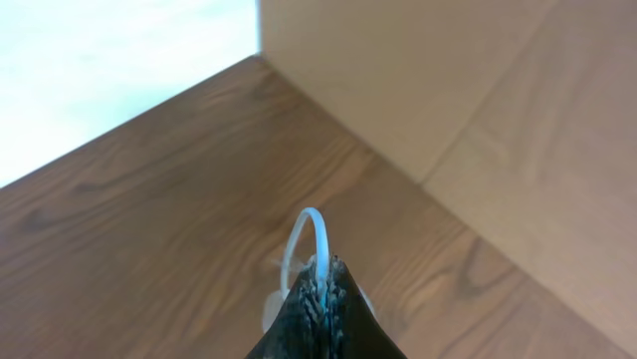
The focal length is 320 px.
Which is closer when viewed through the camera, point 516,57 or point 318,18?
point 516,57

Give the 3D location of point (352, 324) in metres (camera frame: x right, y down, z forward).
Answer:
(0.007, 0.029, 0.064)

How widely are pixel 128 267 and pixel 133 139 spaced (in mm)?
218

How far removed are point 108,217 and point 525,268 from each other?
0.613 meters

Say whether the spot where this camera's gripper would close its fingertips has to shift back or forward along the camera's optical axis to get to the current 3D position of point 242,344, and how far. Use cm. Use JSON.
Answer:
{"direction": "forward", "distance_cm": 29.9}

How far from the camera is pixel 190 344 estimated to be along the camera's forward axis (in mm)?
389

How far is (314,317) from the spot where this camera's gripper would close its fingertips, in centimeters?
2.9

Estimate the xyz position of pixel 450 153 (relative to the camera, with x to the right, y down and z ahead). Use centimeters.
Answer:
(19.1, -3.5, 45.6)

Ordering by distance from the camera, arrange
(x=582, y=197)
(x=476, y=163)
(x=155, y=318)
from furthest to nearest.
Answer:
(x=476, y=163)
(x=155, y=318)
(x=582, y=197)

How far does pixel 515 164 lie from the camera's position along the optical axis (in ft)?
1.289

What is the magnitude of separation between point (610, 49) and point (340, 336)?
13.74 inches

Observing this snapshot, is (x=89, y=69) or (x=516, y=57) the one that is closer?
(x=516, y=57)

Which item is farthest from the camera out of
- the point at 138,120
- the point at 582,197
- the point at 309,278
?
the point at 138,120

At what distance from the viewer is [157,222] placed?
463 millimetres

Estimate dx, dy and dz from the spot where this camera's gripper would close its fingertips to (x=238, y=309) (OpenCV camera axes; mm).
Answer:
(-99, 134, 319)

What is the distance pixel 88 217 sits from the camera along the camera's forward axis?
0.455 metres

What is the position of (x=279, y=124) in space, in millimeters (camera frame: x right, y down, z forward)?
(-65, -97, 582)

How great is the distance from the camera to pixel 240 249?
45.6 cm

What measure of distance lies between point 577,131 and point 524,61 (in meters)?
0.089

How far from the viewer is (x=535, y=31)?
0.985ft

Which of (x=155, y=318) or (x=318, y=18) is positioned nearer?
(x=155, y=318)

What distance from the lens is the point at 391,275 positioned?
18.00 inches

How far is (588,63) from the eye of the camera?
0.936 ft

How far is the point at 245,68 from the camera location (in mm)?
648

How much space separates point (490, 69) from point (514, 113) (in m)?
0.056

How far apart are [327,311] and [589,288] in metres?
0.509

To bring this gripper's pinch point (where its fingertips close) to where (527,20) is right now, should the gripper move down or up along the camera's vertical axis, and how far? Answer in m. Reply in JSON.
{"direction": "up", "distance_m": 0.183}
